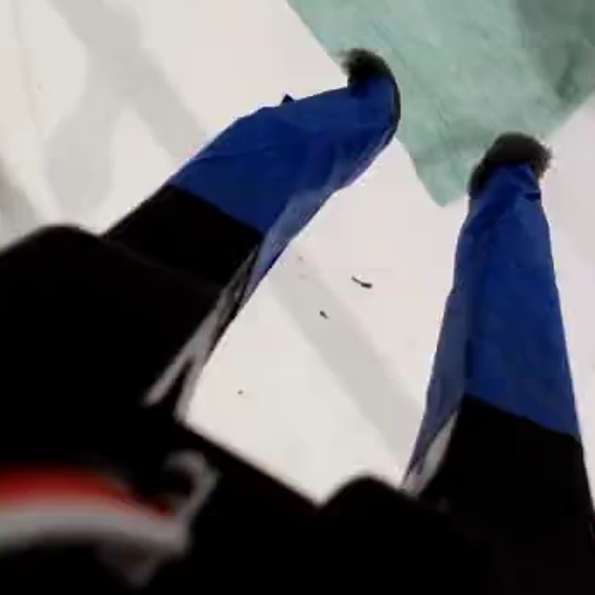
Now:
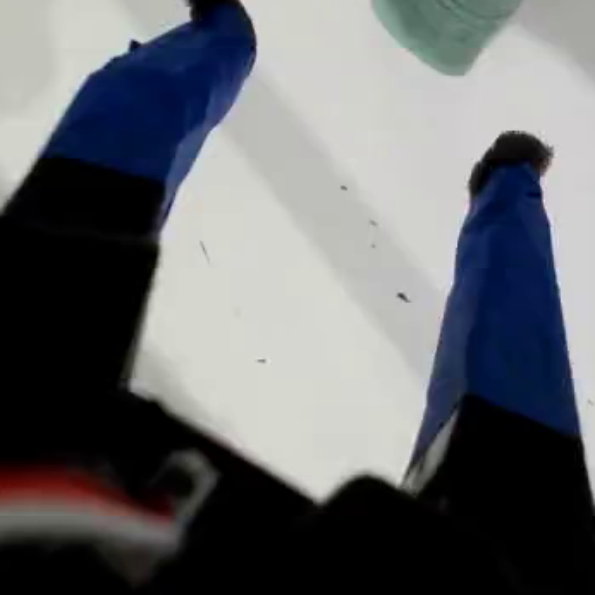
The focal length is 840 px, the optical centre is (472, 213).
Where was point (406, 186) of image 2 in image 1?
[332, 220]
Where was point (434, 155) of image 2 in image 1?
[347, 193]
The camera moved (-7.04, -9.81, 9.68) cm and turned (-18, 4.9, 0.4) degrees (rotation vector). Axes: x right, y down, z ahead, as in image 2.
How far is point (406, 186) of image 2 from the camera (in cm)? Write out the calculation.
In image 1: (332, 220)
Lens distortion: small
Without the rotation = (332, 220) rotated by (18, -4.9, -0.4) degrees = (247, -54)
Shift in y = -54 − 186 = -240 px
Pixels from centre = -54 − 213 = -267 px
Depth = (focal length × move down − pixels from centre × move ahead) / shift = (840 × (-9.81) − (-267) × 9.68) / (-240) = (-8240.4 − (-2584.56)) / (-240) = -5655.84 / (-240) = 23.6 cm
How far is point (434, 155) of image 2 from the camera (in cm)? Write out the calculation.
In image 1: (347, 193)
Lens distortion: small
Without the rotation = (347, 193) rotated by (18, -4.9, -0.4) degrees = (261, -84)
Shift in y = -84 − 155 = -239 px
Pixels from centre = -84 − 213 = -297 px
Depth = (focal length × move down − pixels from centre × move ahead) / shift = (840 × (-9.81) − (-297) × 9.68) / (-239) = (-8240.4 − (-2874.96)) / (-239) = -5365.44 / (-239) = 22.4 cm
